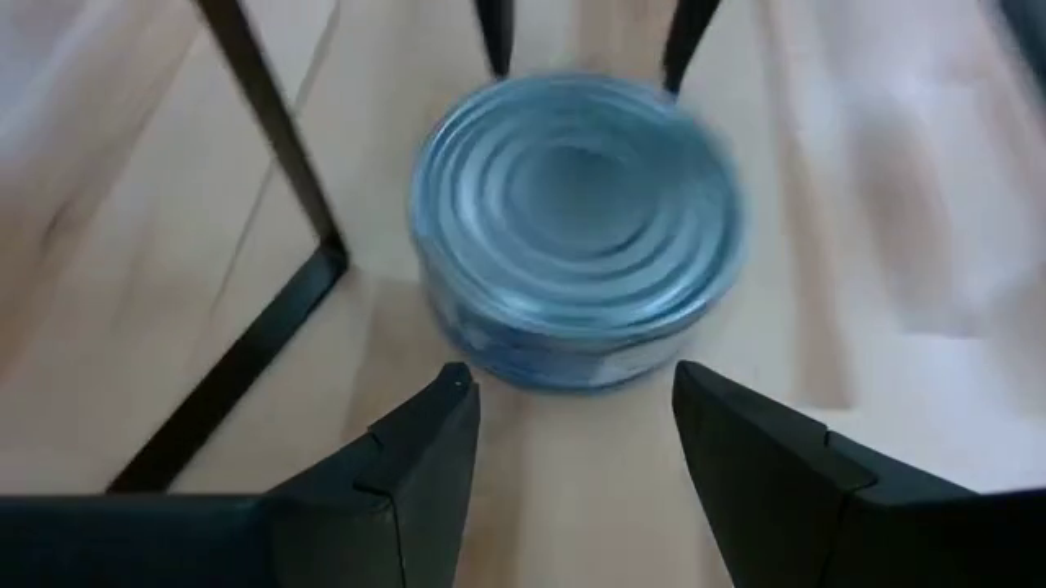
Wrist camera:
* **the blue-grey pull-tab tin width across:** 76 mm.
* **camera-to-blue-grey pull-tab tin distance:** 123 mm.
